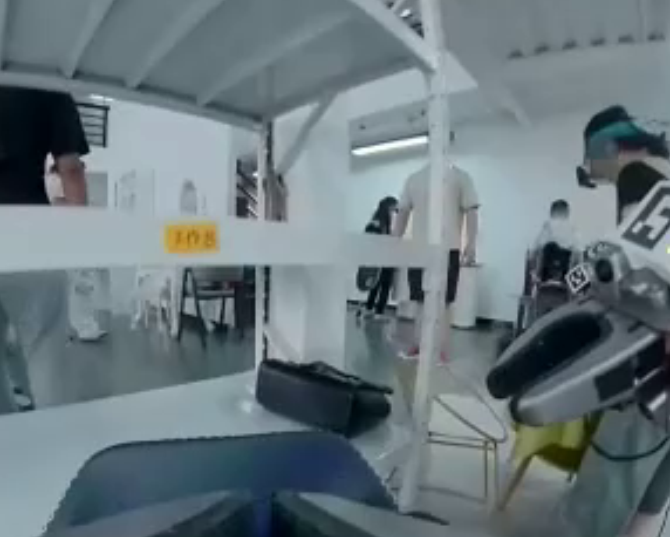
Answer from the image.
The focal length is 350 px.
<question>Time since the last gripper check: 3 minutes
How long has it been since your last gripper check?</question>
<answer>It has been 3 minutes since my last gripper check.</answer>
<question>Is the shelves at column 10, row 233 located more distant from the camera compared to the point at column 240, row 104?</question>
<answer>No.</answer>
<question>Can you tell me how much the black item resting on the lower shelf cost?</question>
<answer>I can't tell its price from a photo.</answer>
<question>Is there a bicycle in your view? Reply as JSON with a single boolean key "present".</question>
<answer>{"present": false}</answer>
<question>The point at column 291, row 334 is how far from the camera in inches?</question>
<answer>43.8 inches.</answer>
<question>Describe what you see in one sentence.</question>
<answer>A white metal rack with a yellow label and a black bag-like item on its lower level stands in a bright white room, with several people in the background and a grey gripper-like device on the right.</answer>
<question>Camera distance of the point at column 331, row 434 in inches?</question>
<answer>13.4 inches.</answer>
